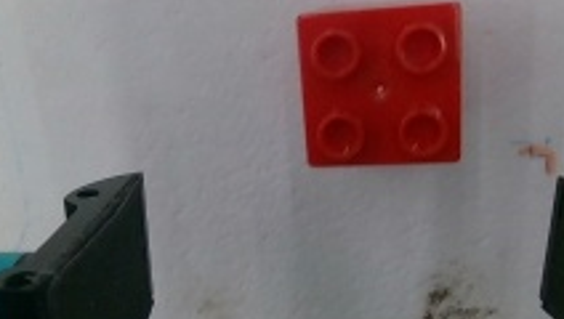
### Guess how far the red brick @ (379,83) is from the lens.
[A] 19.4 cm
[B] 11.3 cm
B

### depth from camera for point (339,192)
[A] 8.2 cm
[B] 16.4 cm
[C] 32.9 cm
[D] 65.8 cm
B

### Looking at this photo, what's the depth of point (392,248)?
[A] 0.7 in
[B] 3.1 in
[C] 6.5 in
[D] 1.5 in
C

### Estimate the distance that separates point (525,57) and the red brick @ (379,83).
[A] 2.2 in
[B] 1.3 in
A

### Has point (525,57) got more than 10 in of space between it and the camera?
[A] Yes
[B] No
B

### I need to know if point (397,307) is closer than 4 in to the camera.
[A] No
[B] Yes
A

